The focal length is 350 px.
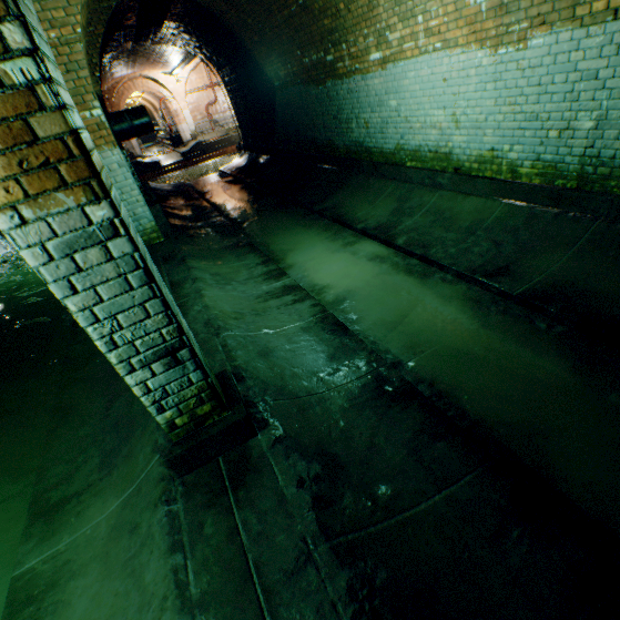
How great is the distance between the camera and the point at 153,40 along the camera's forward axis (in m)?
13.3

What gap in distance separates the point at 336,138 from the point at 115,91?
23.1 metres

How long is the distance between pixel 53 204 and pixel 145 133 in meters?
9.81

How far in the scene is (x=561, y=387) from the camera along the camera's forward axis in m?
2.82

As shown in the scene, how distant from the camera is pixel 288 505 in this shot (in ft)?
6.95

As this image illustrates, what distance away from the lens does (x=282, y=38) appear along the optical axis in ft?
28.6

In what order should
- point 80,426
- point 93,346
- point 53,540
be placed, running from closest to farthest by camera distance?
1. point 53,540
2. point 80,426
3. point 93,346

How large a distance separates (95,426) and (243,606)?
2.66 metres

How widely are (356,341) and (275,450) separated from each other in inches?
65.2

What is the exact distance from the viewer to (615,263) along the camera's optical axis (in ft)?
11.6

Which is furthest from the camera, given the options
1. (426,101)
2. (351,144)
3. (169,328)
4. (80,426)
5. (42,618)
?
(351,144)

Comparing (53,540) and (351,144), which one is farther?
(351,144)

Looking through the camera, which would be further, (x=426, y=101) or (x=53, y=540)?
(x=426, y=101)

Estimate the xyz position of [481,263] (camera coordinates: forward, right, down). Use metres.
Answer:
(4.40, 2.17, -0.58)

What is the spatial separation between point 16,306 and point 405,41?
9030 mm

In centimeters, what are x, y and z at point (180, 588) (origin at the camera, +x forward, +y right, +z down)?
(190, -70, 151)

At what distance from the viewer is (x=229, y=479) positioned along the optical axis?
7.80 feet

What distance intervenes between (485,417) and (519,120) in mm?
3861

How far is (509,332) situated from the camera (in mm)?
3494

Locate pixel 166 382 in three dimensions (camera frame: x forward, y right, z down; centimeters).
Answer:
(226, -90, 46)

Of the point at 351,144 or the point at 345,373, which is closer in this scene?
the point at 345,373

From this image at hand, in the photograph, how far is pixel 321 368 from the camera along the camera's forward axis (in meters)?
3.50

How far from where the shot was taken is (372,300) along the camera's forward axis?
15.1 ft
